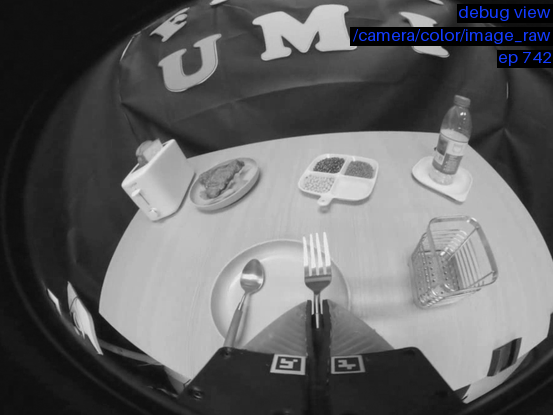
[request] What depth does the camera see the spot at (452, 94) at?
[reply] 42.2 cm
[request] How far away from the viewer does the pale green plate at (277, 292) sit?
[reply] 26.0 cm
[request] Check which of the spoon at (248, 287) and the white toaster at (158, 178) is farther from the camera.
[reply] the white toaster
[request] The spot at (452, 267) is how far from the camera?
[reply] 18.6 cm
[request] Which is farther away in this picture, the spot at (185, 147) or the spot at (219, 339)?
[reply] the spot at (185, 147)
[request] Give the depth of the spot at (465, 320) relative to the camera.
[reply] 12.3 cm
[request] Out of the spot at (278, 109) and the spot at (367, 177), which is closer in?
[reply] the spot at (367, 177)
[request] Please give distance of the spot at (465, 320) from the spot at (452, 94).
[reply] 90.6 cm
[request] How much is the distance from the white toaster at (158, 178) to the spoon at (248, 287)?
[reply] 36.5 cm
